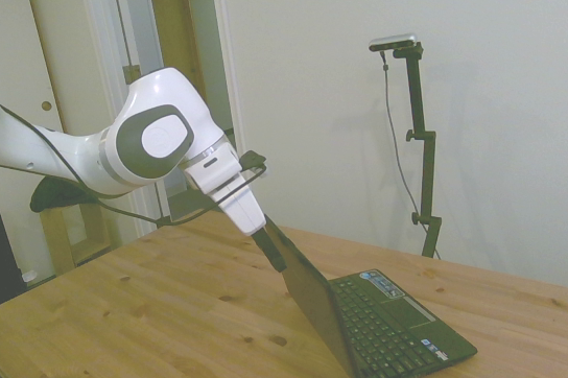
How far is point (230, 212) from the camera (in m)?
0.552
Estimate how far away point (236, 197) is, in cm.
55.3
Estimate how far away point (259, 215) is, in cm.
56.0
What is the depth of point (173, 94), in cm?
56.4
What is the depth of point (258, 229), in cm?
60.2
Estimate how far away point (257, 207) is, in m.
0.559
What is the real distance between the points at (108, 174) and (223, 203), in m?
0.155
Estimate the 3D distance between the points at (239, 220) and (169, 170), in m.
0.114
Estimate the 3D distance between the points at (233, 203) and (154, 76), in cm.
20.2
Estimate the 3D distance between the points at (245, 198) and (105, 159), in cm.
18.7
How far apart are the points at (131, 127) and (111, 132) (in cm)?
3.3
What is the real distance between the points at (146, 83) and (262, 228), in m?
0.261
